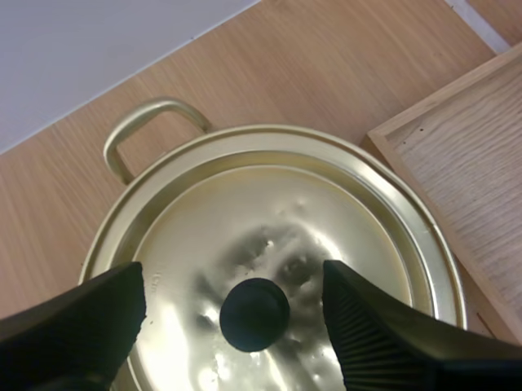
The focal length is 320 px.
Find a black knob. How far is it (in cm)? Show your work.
Position in the image: (254, 314)
Edge pixels: (227, 341), (280, 289)
Size in the image = √((280 − 227)² + (341 − 289)²) = 74 px
Real size ≈ 2.8 cm
Distance = focal length × real size / size in the image = 320 × 2.8 / 74 = 12.1 cm
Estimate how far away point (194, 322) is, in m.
0.139
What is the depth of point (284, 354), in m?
0.133
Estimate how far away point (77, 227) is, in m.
0.234
